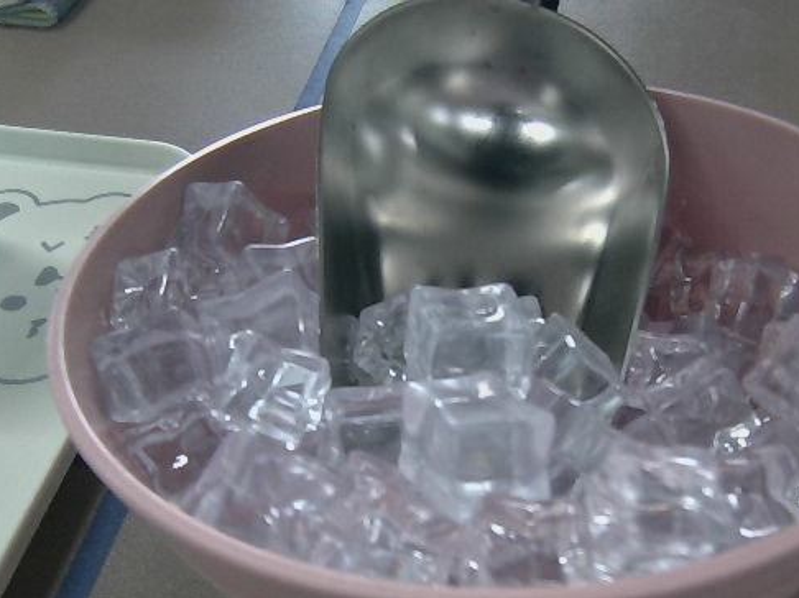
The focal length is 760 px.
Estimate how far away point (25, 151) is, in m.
0.342
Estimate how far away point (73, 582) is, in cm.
23.2
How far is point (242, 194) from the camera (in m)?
0.206
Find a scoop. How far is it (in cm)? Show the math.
Position in the image: (461, 138)
Edges: (320, 144), (664, 198)
Size in the image = sqrt((664 - 320)^2 + (198 - 144)^2) = 348 px
True size ≈ 9.5 cm
Depth = focal length * true size / size in the image = 760 * 9.5 / 348 = 20.7 cm
